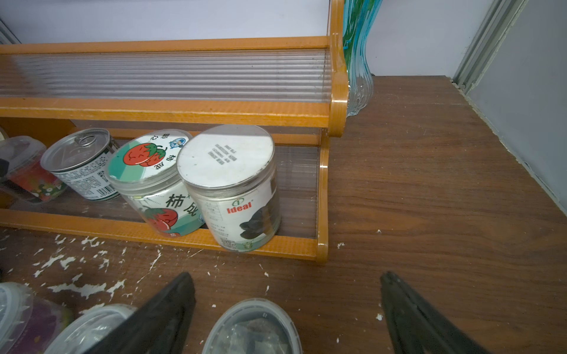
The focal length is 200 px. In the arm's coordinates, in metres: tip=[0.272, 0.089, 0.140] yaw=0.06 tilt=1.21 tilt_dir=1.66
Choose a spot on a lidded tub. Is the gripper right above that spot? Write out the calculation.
Lidded tub: at (252, 328)
Where the gripper would land: (290, 315)
Error right in the picture ≈ -0.028 m
Error up in the picture ≈ -0.007 m
Picture right, in the arm's axes = (cos(yaw), sin(yaw)) = (cos(0.06), sin(0.06)) = (0.998, 0.060)
Picture up, in the arm's axes = (-sin(yaw), cos(yaw)) = (-0.060, 0.998)
Move = error right × picture right + error up × picture up = -0.028 × (0.998, 0.060) + (-0.007) × (-0.060, 0.998) = (-0.028, -0.009) m
Goal = tip + move = (0.272, 0.089) + (-0.028, -0.009) = (0.244, 0.080) m
Distance to move = √((-0.028)² + (-0.009)²) = 0.029 m
Lined up (within 0.02 m)? 0.029 ≥ 0.02, so no
